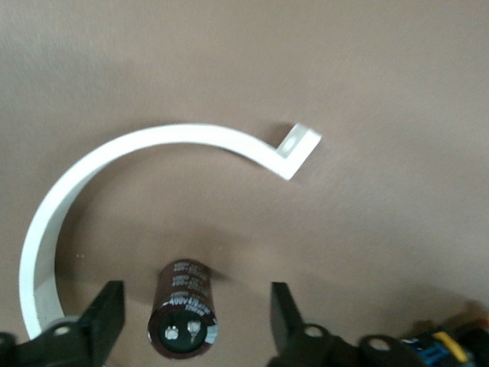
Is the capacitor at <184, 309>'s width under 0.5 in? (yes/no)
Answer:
no
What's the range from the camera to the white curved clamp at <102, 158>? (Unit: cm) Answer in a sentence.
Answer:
Along the camera's viewing axis, the white curved clamp at <102, 158> is 14.5 cm out.
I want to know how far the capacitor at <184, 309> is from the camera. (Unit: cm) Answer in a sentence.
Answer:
Measured from the camera, the capacitor at <184, 309> is 13.9 cm away.
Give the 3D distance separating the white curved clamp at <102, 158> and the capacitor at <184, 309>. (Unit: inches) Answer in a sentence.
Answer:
The straight-line distance between the white curved clamp at <102, 158> and the capacitor at <184, 309> is 2.9 in.
